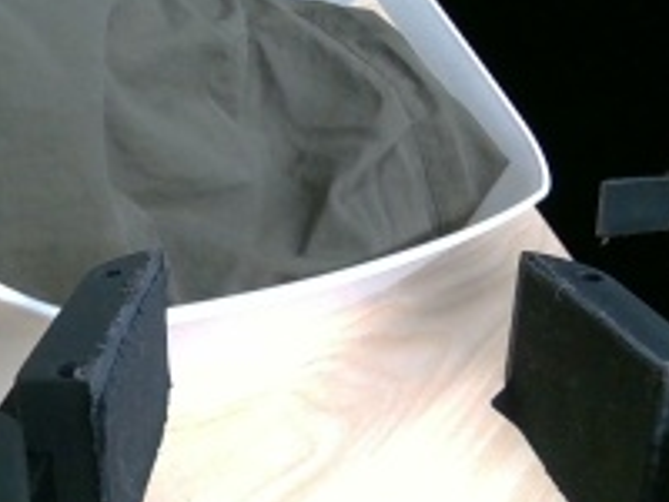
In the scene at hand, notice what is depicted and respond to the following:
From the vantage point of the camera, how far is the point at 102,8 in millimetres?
170

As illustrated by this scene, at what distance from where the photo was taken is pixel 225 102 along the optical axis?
0.865 ft

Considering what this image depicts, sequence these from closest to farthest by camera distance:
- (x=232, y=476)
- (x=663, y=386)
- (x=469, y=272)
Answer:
(x=663, y=386), (x=232, y=476), (x=469, y=272)

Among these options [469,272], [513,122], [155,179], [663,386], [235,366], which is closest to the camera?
[663,386]

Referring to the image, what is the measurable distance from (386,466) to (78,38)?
0.671ft

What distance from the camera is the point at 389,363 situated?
0.330 m

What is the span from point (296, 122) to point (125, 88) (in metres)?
0.088

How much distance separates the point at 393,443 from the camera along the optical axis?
30.2 cm

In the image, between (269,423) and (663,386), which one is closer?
(663,386)

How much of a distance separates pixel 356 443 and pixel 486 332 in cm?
14.1

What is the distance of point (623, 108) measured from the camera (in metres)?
1.222

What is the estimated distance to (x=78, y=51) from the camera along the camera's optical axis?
0.510 ft

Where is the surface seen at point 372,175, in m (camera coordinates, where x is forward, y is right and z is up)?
(0.272, 0.014, 0.028)

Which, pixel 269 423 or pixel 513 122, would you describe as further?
pixel 513 122

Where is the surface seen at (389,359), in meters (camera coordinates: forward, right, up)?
(0.332, 0.024, -0.049)

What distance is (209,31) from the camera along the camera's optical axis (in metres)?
0.237

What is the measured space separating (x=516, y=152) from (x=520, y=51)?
98.8cm

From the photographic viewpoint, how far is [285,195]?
26.0cm

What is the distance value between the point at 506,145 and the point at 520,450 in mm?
149

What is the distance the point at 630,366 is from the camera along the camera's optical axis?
78 mm

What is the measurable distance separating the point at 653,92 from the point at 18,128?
1219mm

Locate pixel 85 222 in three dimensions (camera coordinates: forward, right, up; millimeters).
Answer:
(157, -55, 6)

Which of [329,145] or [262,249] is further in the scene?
[329,145]
